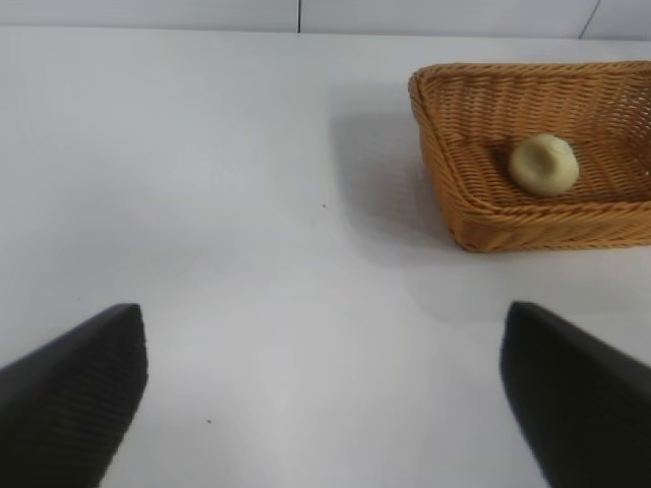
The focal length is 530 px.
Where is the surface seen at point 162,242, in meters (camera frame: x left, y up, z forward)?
(0.143, -0.010, 0.445)

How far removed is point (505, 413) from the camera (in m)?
0.367

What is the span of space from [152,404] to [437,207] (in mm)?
298

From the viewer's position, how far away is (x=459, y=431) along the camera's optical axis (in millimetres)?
356

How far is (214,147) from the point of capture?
53.0 centimetres

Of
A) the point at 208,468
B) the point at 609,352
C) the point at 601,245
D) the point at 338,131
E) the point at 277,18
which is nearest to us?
the point at 609,352

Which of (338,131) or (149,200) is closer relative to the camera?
(149,200)

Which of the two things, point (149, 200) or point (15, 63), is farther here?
point (15, 63)

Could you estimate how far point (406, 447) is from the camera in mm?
346

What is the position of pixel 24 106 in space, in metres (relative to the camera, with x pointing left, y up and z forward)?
(0.317, 0.128, 0.547)

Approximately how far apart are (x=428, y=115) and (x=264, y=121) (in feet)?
0.628

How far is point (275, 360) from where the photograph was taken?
1.245 feet

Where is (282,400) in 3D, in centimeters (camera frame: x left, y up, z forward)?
(3.4, -11.6, 36.1)

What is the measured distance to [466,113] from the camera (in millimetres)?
528

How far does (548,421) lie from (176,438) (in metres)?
0.290

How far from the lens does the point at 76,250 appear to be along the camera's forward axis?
1.420ft

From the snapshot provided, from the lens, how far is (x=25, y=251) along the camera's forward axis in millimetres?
428

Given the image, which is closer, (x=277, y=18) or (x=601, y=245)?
(x=601, y=245)

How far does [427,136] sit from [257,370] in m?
0.234

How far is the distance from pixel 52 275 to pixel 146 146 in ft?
0.537

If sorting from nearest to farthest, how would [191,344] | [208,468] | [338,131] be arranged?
[208,468] → [191,344] → [338,131]

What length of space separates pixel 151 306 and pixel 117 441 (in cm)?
30.8

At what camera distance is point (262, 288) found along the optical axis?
0.422 m
